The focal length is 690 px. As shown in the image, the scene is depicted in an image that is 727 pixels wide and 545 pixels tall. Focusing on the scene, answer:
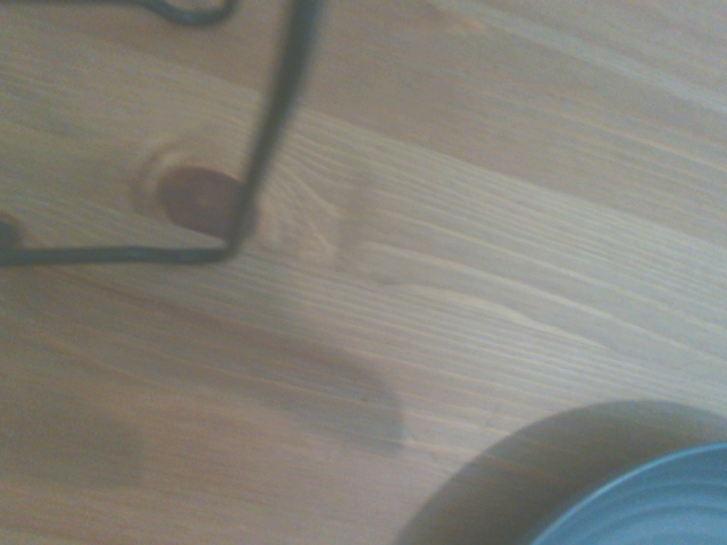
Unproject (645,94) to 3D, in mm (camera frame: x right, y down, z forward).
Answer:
(97, -63, 236)

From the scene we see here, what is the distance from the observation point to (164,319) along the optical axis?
0.199 m

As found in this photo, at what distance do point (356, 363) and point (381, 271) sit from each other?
1.17 inches

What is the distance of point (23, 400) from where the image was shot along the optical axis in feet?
0.625

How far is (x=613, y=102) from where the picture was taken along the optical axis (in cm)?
23.3

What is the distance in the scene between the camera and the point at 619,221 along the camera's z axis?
0.233 metres

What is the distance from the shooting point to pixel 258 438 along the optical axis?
8.06 inches

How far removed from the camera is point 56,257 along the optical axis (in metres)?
0.193

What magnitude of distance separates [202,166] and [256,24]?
4.6 centimetres

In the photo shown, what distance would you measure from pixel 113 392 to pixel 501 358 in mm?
119

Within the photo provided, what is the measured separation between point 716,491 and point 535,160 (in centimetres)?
12.6

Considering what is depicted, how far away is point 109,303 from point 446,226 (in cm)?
10.4

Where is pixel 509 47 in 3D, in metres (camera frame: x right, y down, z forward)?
(0.048, -0.076, 0.225)

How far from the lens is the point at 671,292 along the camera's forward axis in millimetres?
237

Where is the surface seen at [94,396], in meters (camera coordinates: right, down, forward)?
(-0.075, 0.033, 0.195)

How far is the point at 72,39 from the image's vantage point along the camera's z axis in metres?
0.195

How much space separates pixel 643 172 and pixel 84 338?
18.6 cm

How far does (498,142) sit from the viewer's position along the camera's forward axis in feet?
0.733
